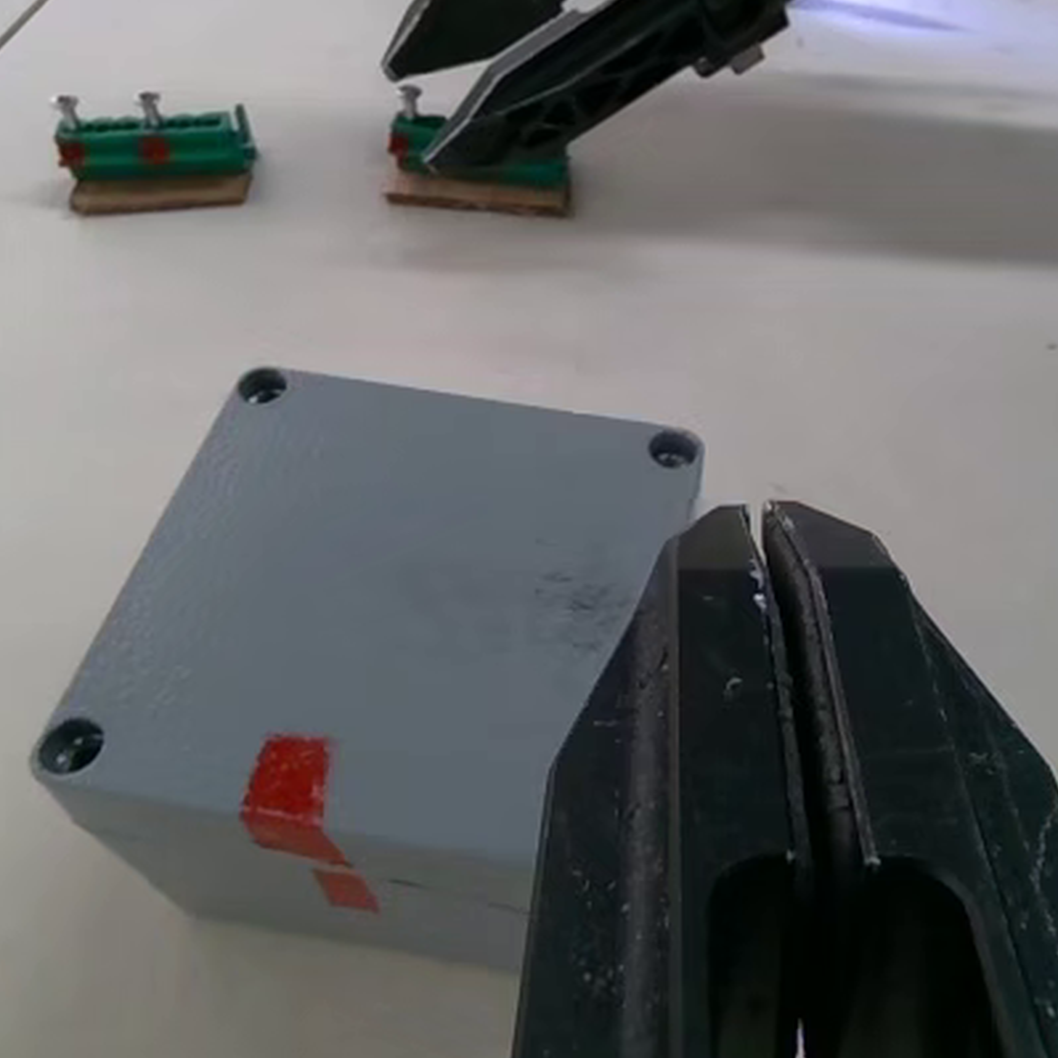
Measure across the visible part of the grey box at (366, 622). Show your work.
Physical size ≈ 8.4 cm
Endpoints: (253, 918), (453, 395)
Size in the image = √((453 - 253)² + (918 - 395)²) = 560 px
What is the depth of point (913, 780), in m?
0.062
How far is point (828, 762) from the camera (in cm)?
6.4
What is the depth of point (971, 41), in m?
0.367
